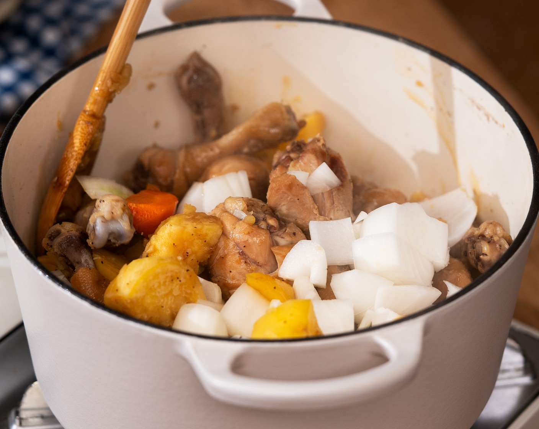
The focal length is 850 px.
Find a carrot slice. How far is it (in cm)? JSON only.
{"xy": [151, 209], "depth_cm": 42.6}
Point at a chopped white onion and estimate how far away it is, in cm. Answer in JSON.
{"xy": [412, 229], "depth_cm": 38.9}
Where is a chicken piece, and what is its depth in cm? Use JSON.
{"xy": [204, 154], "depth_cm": 48.4}
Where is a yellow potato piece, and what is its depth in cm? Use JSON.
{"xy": [154, 289], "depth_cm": 34.7}
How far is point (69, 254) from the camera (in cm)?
39.4
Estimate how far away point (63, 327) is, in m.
0.325
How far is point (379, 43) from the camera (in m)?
0.468
